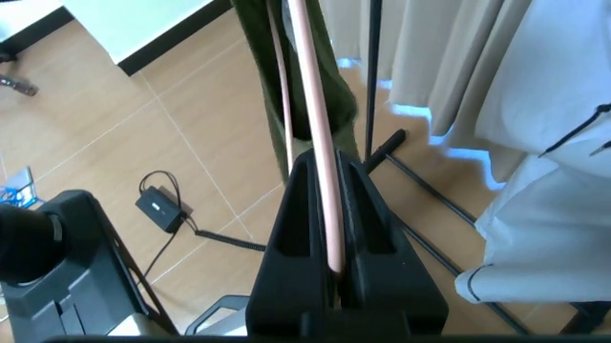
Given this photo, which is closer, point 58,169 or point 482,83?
point 482,83

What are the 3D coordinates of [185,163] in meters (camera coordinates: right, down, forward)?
(-0.503, -0.043, 1.295)

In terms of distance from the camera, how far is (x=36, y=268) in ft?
1.160

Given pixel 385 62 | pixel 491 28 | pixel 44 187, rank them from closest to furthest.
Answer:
pixel 491 28
pixel 385 62
pixel 44 187

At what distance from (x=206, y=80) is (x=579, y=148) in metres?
1.413

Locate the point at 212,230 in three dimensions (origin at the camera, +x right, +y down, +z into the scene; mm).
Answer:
(-346, 210, 1148)

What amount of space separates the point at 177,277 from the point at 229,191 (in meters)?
0.358

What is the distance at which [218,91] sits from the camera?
1.407 metres

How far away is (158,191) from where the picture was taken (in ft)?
4.078

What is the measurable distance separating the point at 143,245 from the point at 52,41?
1.567 meters

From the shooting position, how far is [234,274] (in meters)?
1.062

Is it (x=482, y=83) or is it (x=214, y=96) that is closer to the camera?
(x=482, y=83)

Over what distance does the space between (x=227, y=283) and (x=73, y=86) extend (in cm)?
143.1

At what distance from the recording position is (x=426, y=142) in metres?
1.117

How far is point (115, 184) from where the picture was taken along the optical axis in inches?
52.12

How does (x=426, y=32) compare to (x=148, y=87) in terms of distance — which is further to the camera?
(x=148, y=87)

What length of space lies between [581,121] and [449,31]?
1.686ft

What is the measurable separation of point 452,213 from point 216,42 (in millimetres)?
1315

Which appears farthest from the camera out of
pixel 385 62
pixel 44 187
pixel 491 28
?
pixel 44 187

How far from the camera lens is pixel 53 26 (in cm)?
186.7

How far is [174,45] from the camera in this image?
1583mm

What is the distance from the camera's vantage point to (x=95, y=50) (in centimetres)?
173.1

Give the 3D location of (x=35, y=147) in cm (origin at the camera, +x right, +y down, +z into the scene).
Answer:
(-134.4, -13.3, 151.5)
